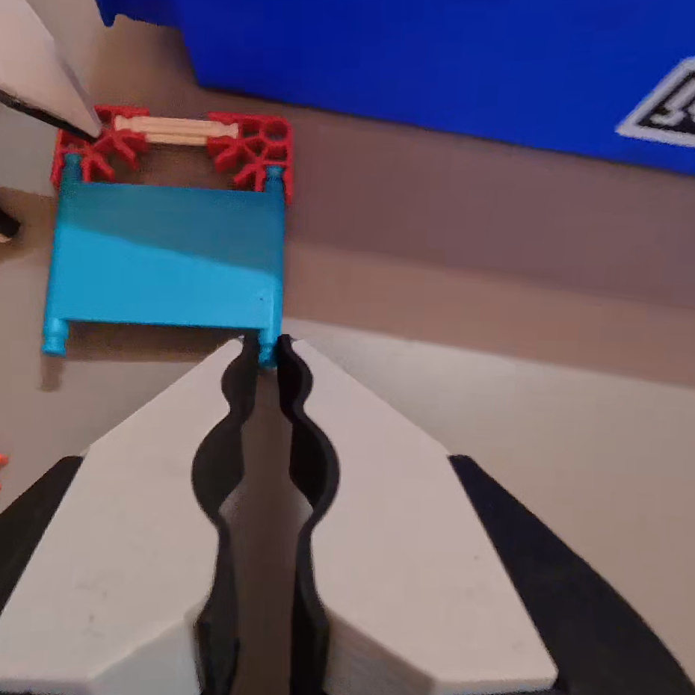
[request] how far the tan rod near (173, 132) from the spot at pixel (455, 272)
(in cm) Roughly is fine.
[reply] 9
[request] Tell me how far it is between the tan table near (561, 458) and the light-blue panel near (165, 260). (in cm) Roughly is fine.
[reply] 12
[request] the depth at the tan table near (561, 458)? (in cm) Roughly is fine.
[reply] 17
